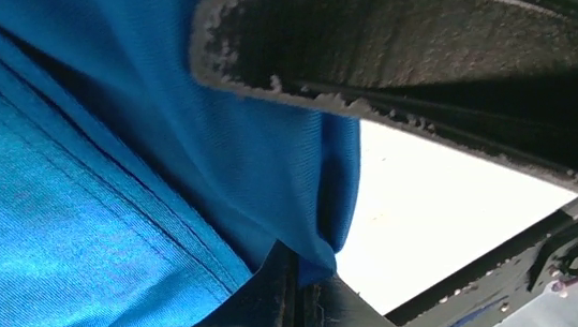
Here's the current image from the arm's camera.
Looking through the camera, point column 455, row 252 is about 30 cm away.
Of point column 100, row 24 and point column 420, row 78, the one with the larger depth is point column 100, row 24.
The picture puts point column 285, row 166 at a depth of 9 cm.
Between point column 569, row 178 and point column 484, row 259, the one closer to the camera is point column 569, row 178.
Seen from the camera, point column 415, row 267 lies at a depth of 28 cm.
The vector from point column 484, row 259 to point column 415, row 267 has a length of 9 cm.
